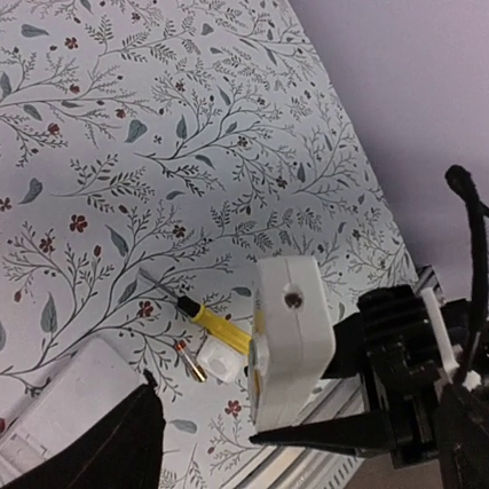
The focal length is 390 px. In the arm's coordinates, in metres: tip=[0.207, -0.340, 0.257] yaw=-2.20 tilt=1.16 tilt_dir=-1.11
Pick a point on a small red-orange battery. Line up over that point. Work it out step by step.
Small red-orange battery: at (190, 362)
Going straight down, the gripper lands at: (70, 386)
Error right in the image ≈ 0.109 m
Error up in the image ≈ 0.039 m
Image right, in the arm's axes = (cos(yaw), sin(yaw)) = (cos(-2.20), sin(-2.20)) = (-0.589, -0.808)
Image up, in the arm's axes = (-sin(yaw), cos(yaw)) = (0.808, -0.589)
Move = error right × image right + error up × image up = 0.109 × (-0.589, -0.808) + 0.039 × (0.808, -0.589) = (-0.033, -0.111) m
New position = tip + move = (0.207, -0.340) + (-0.033, -0.111) = (0.174, -0.451) m
Length of the move = √((-0.033)² + (-0.111)²) = 0.116 m
Lined up before moving (within 0.02 m)? 0.116 ≥ 0.02, so no
